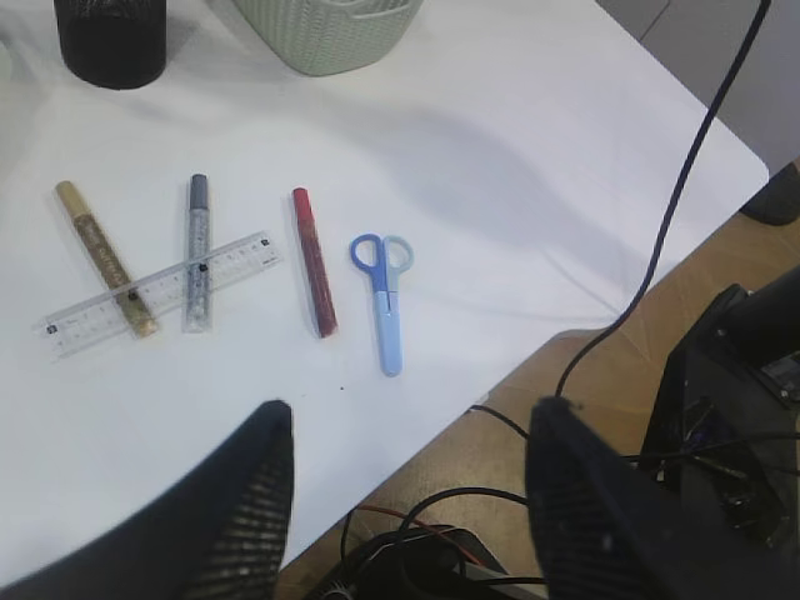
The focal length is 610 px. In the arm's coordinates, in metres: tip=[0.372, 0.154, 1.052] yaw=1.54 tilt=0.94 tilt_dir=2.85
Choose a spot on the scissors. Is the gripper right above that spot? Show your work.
Scissors: pixel (384, 274)
Spot straight below the gripper: (238, 571)
Gap right in the image ≈ 0.083 m
Gap up in the image ≈ 0.217 m
Image right, in the arm's axes = (cos(yaw), sin(yaw)) = (cos(1.54), sin(1.54)) = (0.031, 1.000)
Image up, in the arm's axes = (-sin(yaw), cos(yaw)) = (-1.000, 0.031)
Move = gap right * image right + gap up * image up = 0.083 * (0.031, 1.000) + 0.217 * (-1.000, 0.031) = (-0.214, 0.090) m
Goal = tip + move = (0.372, 0.154) + (-0.214, 0.090) = (0.158, 0.244) m
Distance to move = sqrt((-0.214)^2 + 0.090^2) = 0.232 m
Lined up (within 0.02 m)? 0.232 >= 0.02, so no
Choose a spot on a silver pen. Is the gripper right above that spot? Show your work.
Silver pen: pixel (198, 278)
Spot straight below the gripper: (238, 571)
Gap right in the image ≈ -0.054 m
Gap up in the image ≈ 0.182 m
Image right, in the arm's axes = (cos(yaw), sin(yaw)) = (cos(1.54), sin(1.54)) = (0.031, 1.000)
Image up, in the arm's axes = (-sin(yaw), cos(yaw)) = (-1.000, 0.031)
Move = gap right * image right + gap up * image up = -0.054 * (0.031, 1.000) + 0.182 * (-1.000, 0.031) = (-0.184, -0.048) m
Goal = tip + move = (0.372, 0.154) + (-0.184, -0.048) = (0.188, 0.106) m
Distance to move = sqrt((-0.184)^2 + (-0.048)^2) = 0.190 m
Lined up (within 0.02 m)? 0.190 >= 0.02, so no
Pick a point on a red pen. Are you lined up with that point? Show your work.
Red pen: pixel (313, 253)
Spot straight below the gripper: (238, 571)
Gap right in the image ≈ 0.024 m
Gap up in the image ≈ 0.221 m
Image right, in the arm's axes = (cos(yaw), sin(yaw)) = (cos(1.54), sin(1.54)) = (0.031, 1.000)
Image up, in the arm's axes = (-sin(yaw), cos(yaw)) = (-1.000, 0.031)
Move = gap right * image right + gap up * image up = 0.024 * (0.031, 1.000) + 0.221 * (-1.000, 0.031) = (-0.220, 0.031) m
Goal = tip + move = (0.372, 0.154) + (-0.220, 0.031) = (0.152, 0.185) m
Distance to move = sqrt((-0.220)^2 + 0.031^2) = 0.222 m
Lined up (within 0.02 m)? 0.222 >= 0.02, so no
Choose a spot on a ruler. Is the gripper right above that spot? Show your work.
Ruler: pixel (76, 328)
Spot straight below the gripper: (238, 571)
Gap right in the image ≈ -0.120 m
Gap up in the image ≈ 0.136 m
Image right, in the arm's axes = (cos(yaw), sin(yaw)) = (cos(1.54), sin(1.54)) = (0.031, 1.000)
Image up, in the arm's axes = (-sin(yaw), cos(yaw)) = (-1.000, 0.031)
Move = gap right * image right + gap up * image up = -0.120 * (0.031, 1.000) + 0.136 * (-1.000, 0.031) = (-0.140, -0.116) m
Goal = tip + move = (0.372, 0.154) + (-0.140, -0.116) = (0.232, 0.038) m
Distance to move = sqrt((-0.140)^2 + (-0.116)^2) = 0.182 m
Lined up (within 0.02 m)? 0.182 >= 0.02, so no
